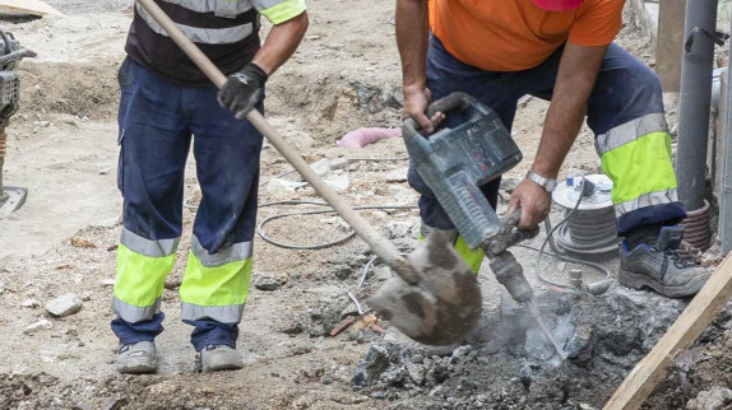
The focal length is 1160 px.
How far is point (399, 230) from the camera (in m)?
5.230
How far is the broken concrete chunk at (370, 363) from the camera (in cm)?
395.9
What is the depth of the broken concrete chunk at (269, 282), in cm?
498.0
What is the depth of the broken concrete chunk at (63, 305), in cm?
481.6
